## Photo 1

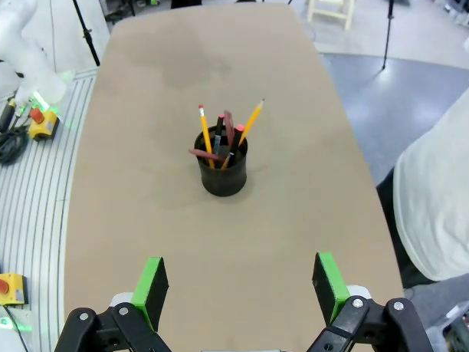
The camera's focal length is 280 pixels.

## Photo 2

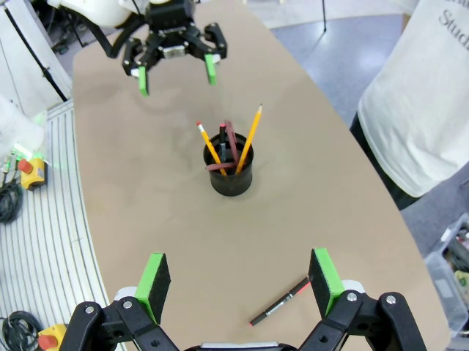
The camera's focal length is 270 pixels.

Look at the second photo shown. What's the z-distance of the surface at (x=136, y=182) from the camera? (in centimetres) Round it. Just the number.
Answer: 53
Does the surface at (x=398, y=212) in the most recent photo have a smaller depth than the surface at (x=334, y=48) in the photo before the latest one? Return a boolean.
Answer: true
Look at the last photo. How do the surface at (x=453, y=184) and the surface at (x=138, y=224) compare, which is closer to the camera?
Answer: surface at (x=138, y=224)
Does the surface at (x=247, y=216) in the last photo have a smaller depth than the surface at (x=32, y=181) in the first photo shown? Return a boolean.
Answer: true
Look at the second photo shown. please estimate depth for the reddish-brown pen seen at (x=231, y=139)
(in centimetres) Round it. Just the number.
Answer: 44
